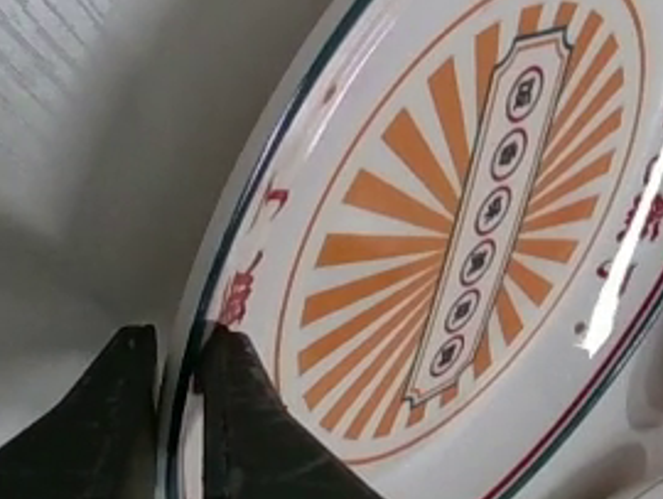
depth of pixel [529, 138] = 7.8 in.
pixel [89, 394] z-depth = 4.3 in.
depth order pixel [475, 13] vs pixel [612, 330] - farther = Pixel [612, 330].
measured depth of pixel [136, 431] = 4.0 in.
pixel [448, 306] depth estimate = 8.4 in.
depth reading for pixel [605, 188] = 9.3 in.
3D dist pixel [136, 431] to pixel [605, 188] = 6.4 in.
